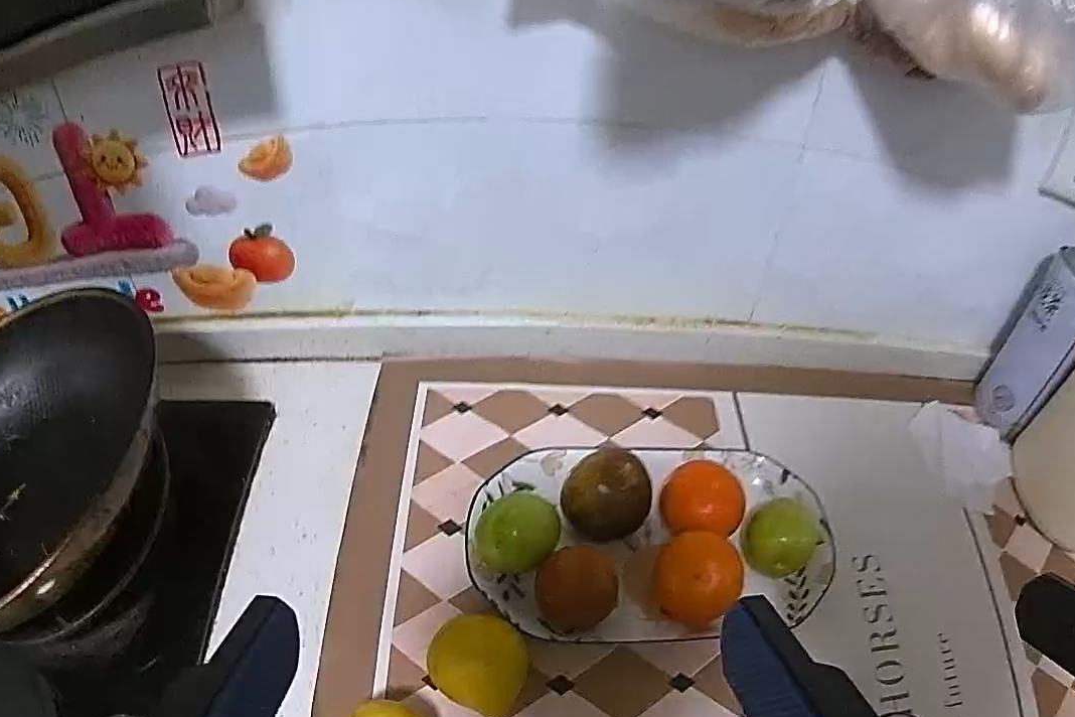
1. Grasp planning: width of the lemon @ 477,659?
A gripper closing on the lemon @ 477,659 needs an opening of about 0.060 m.
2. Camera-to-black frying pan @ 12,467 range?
The black frying pan @ 12,467 sits 0.407 m from the camera.
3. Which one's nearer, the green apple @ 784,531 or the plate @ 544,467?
Between the green apple @ 784,531 and the plate @ 544,467, the one closer to the camera is the green apple.
